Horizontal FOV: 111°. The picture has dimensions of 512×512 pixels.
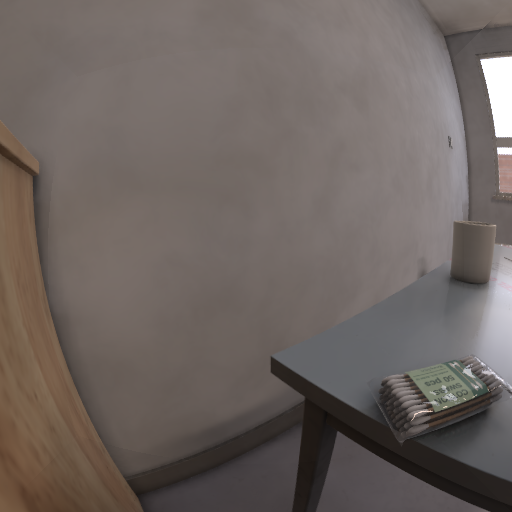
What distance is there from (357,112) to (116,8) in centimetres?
75.5

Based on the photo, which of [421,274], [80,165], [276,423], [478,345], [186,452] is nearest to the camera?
[478,345]

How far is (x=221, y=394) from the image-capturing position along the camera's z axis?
23.21 inches

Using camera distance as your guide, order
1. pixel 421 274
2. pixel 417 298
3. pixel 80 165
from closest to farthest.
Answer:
pixel 417 298, pixel 80 165, pixel 421 274

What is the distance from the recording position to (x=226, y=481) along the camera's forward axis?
549mm

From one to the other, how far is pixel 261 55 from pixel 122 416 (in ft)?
2.918

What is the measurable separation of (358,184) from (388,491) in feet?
3.031

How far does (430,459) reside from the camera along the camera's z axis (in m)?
0.090

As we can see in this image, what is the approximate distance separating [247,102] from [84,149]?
1.161 ft

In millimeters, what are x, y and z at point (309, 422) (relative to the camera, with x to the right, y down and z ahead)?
(45, 141, 191)

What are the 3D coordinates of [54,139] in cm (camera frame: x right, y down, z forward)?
(-33.6, -19.4, 32.2)

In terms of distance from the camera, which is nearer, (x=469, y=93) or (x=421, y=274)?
(x=421, y=274)

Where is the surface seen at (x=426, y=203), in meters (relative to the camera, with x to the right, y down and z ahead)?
(0.891, -0.274, 1.169)

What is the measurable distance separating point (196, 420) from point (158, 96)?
28.40 inches

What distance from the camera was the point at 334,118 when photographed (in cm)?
68.4

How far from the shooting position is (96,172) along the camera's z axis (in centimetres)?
37.7

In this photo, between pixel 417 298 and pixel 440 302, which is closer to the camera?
pixel 440 302

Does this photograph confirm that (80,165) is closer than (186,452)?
Yes

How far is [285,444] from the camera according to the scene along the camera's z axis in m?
0.687

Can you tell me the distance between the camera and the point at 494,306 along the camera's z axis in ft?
0.773

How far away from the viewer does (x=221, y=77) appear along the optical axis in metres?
0.474

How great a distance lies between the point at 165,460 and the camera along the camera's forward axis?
1.695 feet

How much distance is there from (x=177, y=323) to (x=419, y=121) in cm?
141.7
